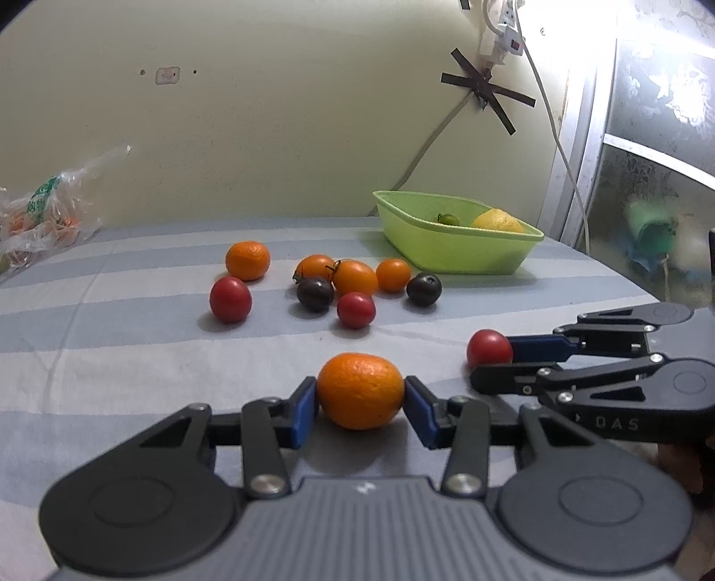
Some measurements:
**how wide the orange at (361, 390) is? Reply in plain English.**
I'd put it at 0.038 m.

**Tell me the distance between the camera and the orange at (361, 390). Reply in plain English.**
That's 0.134 m.

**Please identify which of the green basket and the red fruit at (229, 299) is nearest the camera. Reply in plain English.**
That would be the red fruit.

